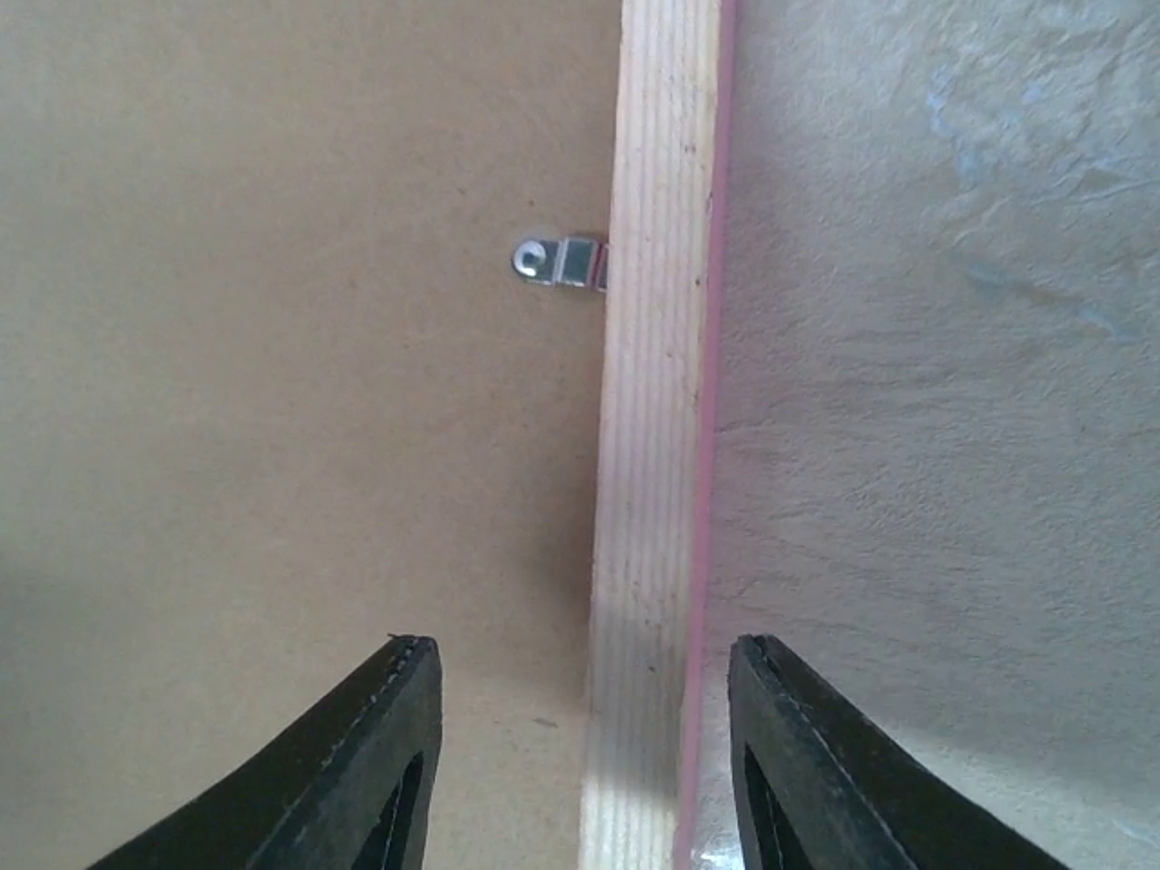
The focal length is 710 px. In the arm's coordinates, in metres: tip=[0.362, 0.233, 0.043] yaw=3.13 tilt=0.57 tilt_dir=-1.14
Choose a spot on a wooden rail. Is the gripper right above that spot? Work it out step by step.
Wooden rail: pixel (657, 363)
Where the gripper would land: (606, 656)
Offset right in the image ≈ 0.007 m
Offset up in the image ≈ 0.044 m
Image right, in the arm's axes = (cos(yaw), sin(yaw)) = (cos(3.13), sin(3.13)) = (-1.000, 0.012)
Image up, in the arm's axes = (-sin(yaw), cos(yaw)) = (-0.012, -1.000)
Move = offset right · image right + offset up · image up = 0.007 · (-1.000, 0.012) + 0.044 · (-0.012, -1.000) = (-0.008, -0.044) m
New position = tip + move = (0.362, 0.233) + (-0.008, -0.044) = (0.354, 0.189) m
Length of the move = √((-0.008)² + (-0.044)²) = 0.045 m
Lined up (within 0.02 m)? 0.045 ≥ 0.02, so no
